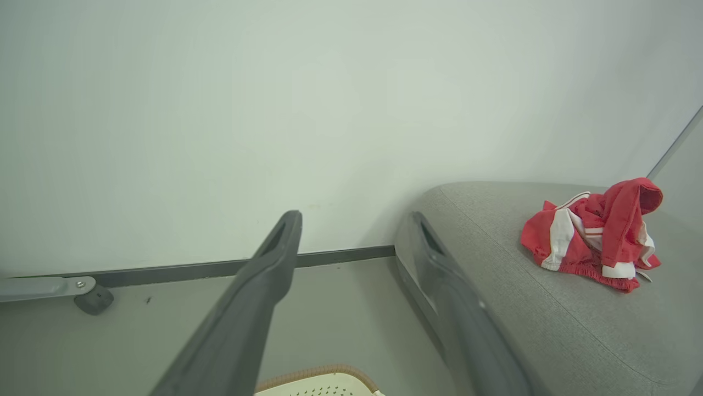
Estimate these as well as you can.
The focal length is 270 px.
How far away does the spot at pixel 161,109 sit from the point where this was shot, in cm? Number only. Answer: 42.5
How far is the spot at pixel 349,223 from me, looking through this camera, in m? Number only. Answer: 0.729
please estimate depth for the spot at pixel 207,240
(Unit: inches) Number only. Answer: 23.8
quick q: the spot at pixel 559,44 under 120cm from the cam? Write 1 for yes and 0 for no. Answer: 1
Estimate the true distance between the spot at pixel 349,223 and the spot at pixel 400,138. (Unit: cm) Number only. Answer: 25.9
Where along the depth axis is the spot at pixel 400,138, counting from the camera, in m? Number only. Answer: 0.622
